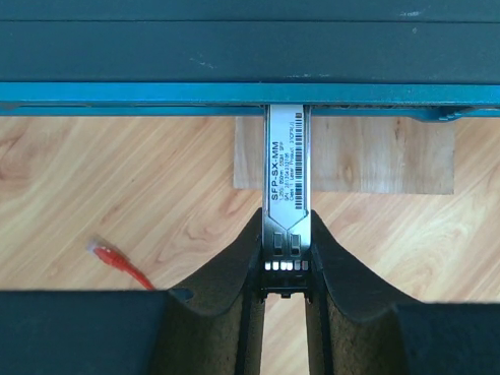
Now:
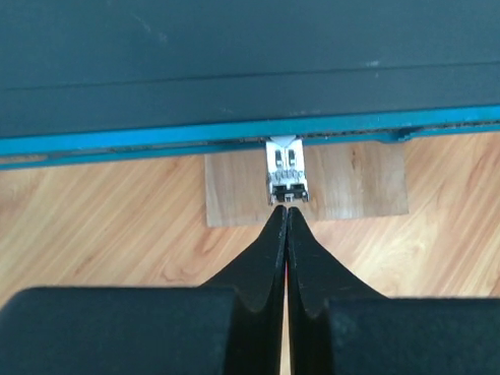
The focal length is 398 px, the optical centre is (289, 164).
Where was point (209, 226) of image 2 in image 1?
[236, 187]
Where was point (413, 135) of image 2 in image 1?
[458, 115]
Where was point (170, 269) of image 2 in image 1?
[193, 227]
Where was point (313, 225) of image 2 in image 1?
[346, 197]
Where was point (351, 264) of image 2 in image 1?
[383, 243]
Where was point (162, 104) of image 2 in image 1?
[126, 54]
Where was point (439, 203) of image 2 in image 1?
[490, 186]
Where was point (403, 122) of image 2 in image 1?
[446, 98]
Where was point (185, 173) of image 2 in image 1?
[214, 130]
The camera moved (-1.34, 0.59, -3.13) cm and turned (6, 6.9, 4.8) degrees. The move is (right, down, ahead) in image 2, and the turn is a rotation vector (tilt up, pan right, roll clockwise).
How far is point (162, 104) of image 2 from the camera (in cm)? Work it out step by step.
Same point in image 1: (126, 54)
Lens distortion: small
Without the rotation = (126, 54) rotated by (-6, -6.9, -4.8) degrees = (64, 109)
Disparity in x = 64 − 162 = -98 px
Pixels from centre = 64 − 289 = -225 px
Depth = (focal length × move right − pixels from centre × move ahead) / disparity = (398 × (-1.34) − (-225) × (-3.13)) / (-98) = (-533.32 − 704.25) / (-98) = -1237.57 / (-98) = 12.6 cm
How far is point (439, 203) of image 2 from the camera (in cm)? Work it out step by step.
Same point in image 1: (490, 186)
Lens distortion: small
Without the rotation = (490, 186) rotated by (-6, -6.9, -4.8) degrees = (437, 212)
Disparity in y = 212 − 203 = 9 px, too small to triangulate
Depth by eye ≈ 46.2 cm
